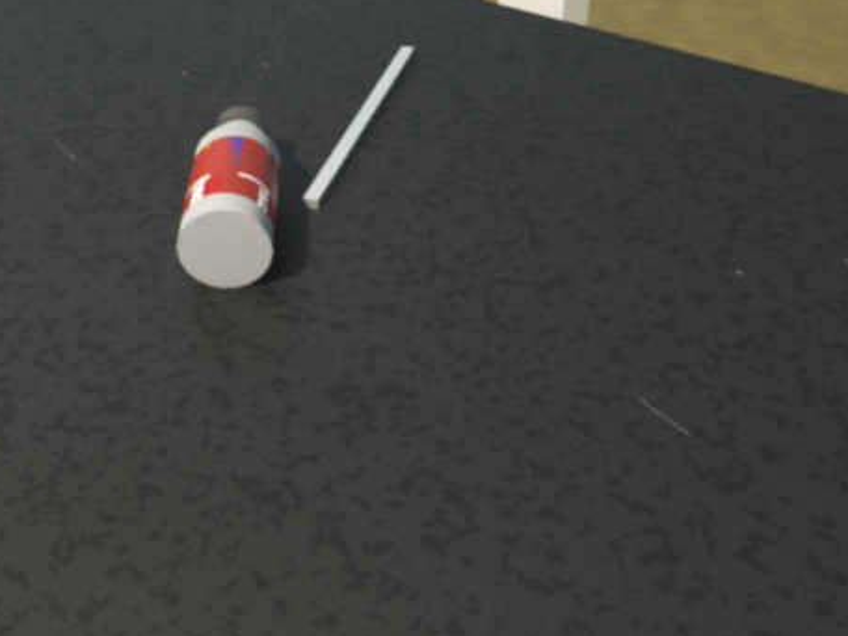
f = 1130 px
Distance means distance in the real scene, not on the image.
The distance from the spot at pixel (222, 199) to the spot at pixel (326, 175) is 10.6 cm.
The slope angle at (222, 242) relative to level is 90°.
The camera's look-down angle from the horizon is 39°.
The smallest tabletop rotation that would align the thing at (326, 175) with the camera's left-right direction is 75°.
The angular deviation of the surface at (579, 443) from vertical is 90°.
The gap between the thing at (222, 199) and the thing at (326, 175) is 1.6 cm.
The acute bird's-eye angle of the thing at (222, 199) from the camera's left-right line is 87°.
